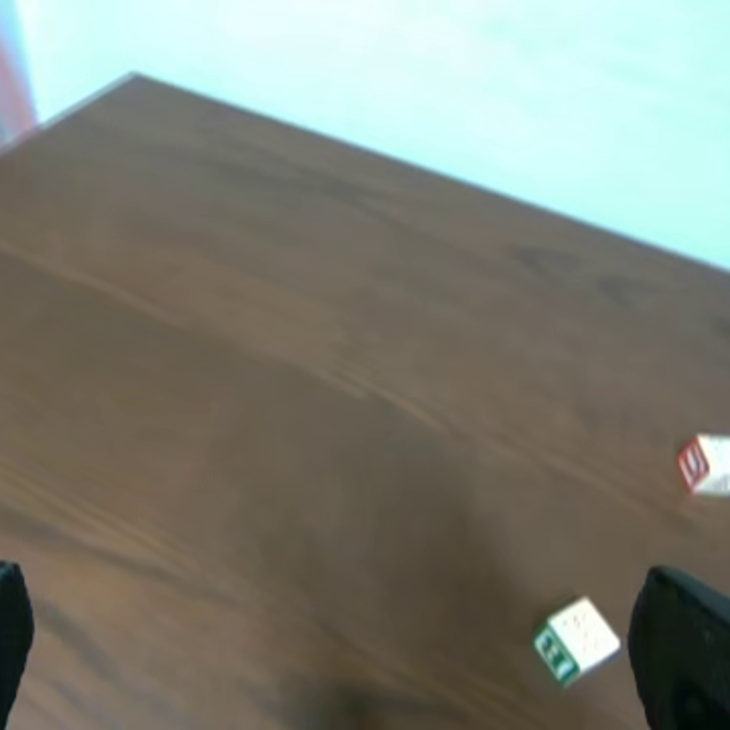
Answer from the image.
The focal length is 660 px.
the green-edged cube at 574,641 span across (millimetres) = 40
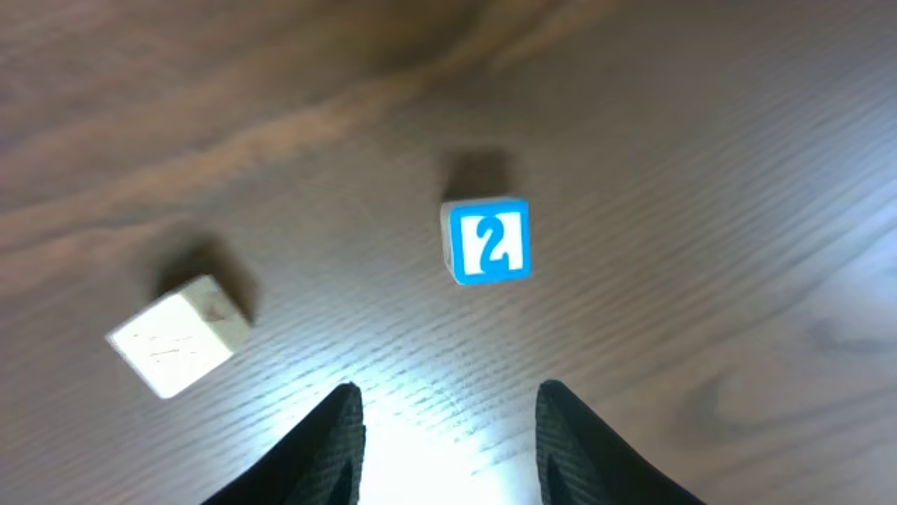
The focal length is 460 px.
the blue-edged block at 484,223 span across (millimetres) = 32
